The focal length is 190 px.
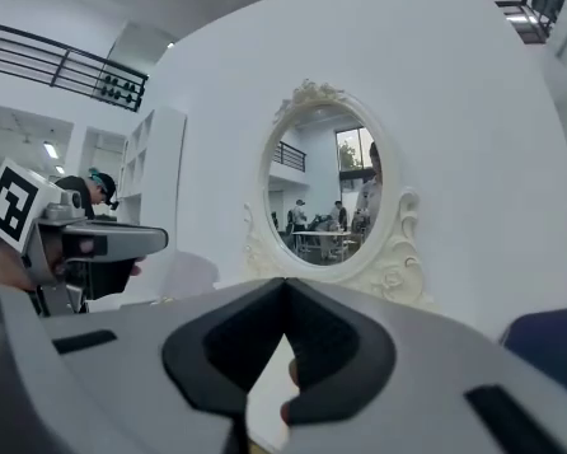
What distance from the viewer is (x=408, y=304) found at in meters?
0.464

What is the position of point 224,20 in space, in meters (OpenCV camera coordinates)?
(-0.533, -1.753, 1.039)

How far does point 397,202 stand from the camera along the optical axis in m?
0.469

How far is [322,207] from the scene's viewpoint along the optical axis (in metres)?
0.646

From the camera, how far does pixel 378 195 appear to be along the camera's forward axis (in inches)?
20.47

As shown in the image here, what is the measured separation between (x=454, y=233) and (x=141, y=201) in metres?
1.542

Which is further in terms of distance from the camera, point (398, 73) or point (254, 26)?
point (254, 26)

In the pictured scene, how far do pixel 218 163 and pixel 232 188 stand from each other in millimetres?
206

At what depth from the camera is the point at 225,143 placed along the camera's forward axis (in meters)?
0.919

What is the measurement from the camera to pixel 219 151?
3.128 feet

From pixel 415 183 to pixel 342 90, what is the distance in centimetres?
37.3

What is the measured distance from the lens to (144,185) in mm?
1094

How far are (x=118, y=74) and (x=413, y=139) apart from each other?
4912 mm

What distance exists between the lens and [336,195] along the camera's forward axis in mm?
612

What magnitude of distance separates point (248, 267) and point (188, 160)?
0.877 meters

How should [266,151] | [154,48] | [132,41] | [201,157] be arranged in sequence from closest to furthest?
[266,151]
[201,157]
[132,41]
[154,48]

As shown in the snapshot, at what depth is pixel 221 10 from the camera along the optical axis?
83.38 inches

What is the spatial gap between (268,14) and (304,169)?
3.495 feet

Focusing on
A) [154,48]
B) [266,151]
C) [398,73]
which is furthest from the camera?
[154,48]

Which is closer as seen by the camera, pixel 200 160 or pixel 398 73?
pixel 398 73

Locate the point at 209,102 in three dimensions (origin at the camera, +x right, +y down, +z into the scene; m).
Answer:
(-0.504, -0.809, 1.053)

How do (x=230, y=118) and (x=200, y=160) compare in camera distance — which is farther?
(x=200, y=160)

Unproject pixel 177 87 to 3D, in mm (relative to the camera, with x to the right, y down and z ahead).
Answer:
(-1093, -1359, 1456)
